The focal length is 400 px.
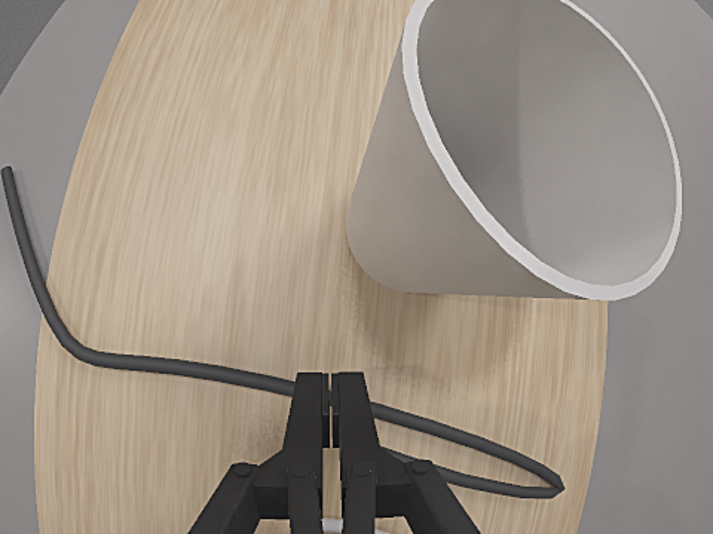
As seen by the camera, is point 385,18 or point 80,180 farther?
point 385,18

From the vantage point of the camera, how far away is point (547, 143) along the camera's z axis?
13.2 cm

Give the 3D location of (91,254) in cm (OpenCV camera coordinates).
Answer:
(-11.8, -0.6, 15.2)

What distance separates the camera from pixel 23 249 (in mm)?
137

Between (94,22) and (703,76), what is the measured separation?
60.4 centimetres

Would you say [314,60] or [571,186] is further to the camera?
[314,60]

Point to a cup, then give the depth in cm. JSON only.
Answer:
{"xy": [522, 152], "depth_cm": 14.4}

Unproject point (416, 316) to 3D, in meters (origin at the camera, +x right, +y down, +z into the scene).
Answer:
(0.028, 0.023, 0.183)

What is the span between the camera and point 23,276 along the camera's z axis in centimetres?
14.2

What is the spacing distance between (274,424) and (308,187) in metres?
0.107

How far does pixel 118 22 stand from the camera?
0.561ft

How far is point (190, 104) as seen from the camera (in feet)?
0.569

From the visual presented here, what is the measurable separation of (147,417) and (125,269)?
0.216ft

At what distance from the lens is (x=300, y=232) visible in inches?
6.94

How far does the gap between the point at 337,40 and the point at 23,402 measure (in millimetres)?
248

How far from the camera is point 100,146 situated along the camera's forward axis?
16.0cm

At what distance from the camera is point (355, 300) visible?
177mm
